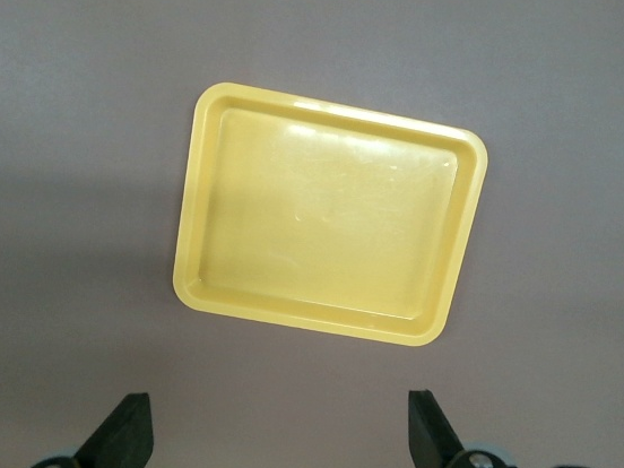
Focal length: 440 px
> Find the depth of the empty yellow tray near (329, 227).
Its depth is about 21.2 inches.
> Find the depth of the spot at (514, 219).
Its depth is about 21.2 inches.
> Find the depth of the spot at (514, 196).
Its depth is about 21.0 inches.
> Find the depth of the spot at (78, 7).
Its depth is about 19.0 inches.
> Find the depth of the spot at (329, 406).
Its depth is about 22.9 inches.
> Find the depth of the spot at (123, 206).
Its depth is about 20.7 inches.
